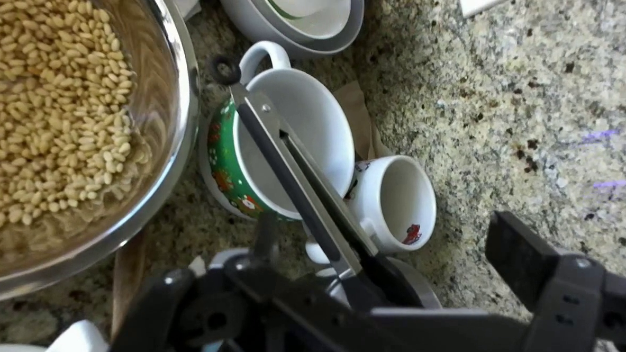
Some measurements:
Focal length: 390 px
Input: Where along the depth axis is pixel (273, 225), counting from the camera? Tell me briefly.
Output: The estimated depth of pixel (273, 225) from the camera is 5.6 inches.
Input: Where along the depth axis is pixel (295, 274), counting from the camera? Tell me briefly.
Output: The estimated depth of pixel (295, 274) from the camera is 15.0 inches.
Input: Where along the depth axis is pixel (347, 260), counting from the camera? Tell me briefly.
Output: The estimated depth of pixel (347, 260) from the camera is 8.3 inches.
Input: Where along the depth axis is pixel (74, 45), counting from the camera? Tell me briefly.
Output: The estimated depth of pixel (74, 45) from the camera is 10.5 inches.
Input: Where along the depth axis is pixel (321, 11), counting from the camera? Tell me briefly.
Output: The estimated depth of pixel (321, 11) from the camera is 14.9 inches.
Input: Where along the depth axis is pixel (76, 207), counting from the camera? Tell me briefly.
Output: The estimated depth of pixel (76, 207) from the camera is 9.9 inches.
